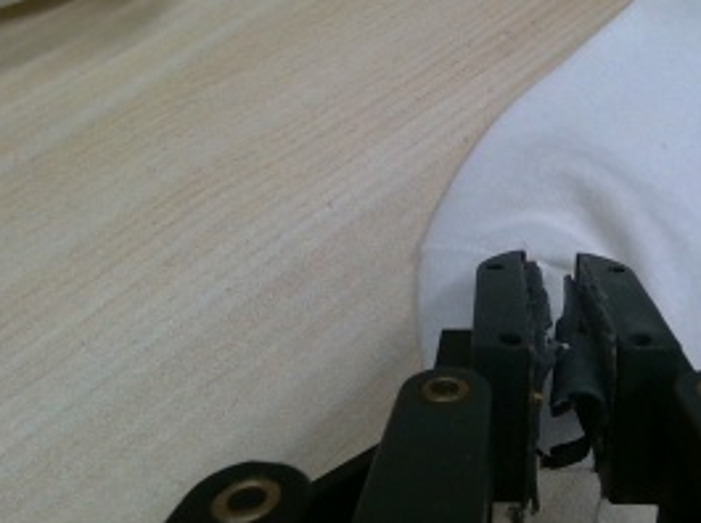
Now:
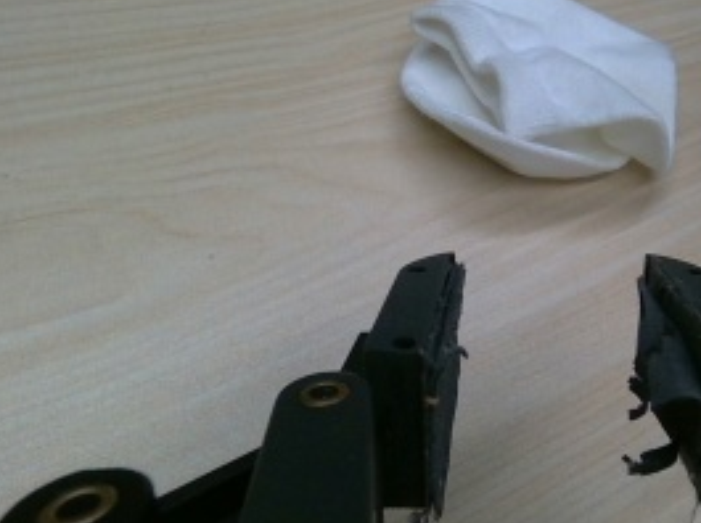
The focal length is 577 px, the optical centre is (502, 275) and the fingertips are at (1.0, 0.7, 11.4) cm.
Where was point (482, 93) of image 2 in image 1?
out of view
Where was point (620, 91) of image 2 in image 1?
out of view
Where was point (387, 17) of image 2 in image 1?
out of view
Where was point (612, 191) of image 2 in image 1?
[88, 14]
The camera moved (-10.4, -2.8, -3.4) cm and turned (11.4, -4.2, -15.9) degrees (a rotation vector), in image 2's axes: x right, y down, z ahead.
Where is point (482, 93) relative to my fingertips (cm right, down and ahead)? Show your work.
Match in image 1: out of view, so can't triangulate
Depth ≈ 16.9 cm
Right of the camera = (x - centre x) * depth / focal length = (482 - 502) * 16.9 / 577 = -0.6 cm
Down from the camera = (y - centre y) * depth / focal length = (93 - 275) * 16.9 / 577 = -5.3 cm
Offset = (right, down, depth) - fingertips = (-0.6, -5.3, 16.9) - (1.0, 0.7, 11.4) = (-1.6, -6.0, 5.5) cm
Would closing now pinch that exact spot? no
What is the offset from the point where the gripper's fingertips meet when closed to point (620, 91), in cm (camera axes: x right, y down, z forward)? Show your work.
Match in image 1: out of view, so can't triangulate
Depth ≈ 16.6 cm
Right of the camera = (x - centre x) * depth / focal length = (620 - 502) * 16.6 / 577 = 3.4 cm
Down from the camera = (y - centre y) * depth / focal length = (91 - 275) * 16.6 / 577 = -5.3 cm
Offset = (right, down, depth) - fingertips = (3.4, -5.3, 16.6) - (1.0, 0.7, 11.4) = (2.4, -6.0, 5.2) cm
Would closing now pinch that exact spot? no
